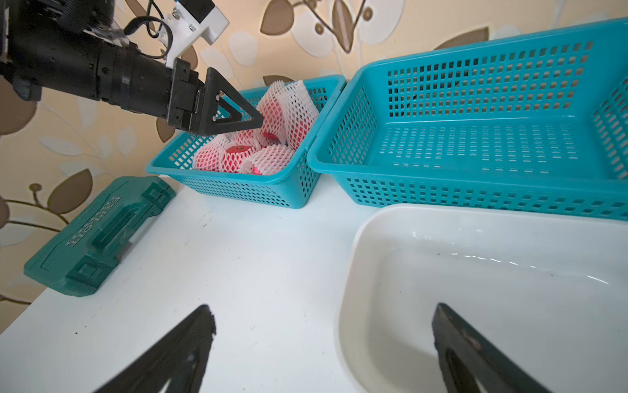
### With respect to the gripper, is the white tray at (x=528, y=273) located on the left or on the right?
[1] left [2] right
[2]

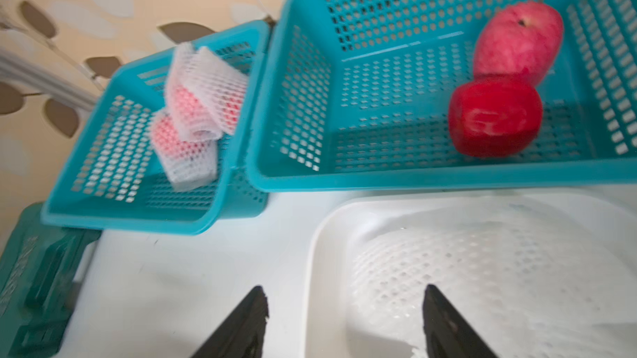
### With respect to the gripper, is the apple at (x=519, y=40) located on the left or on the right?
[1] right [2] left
[1]

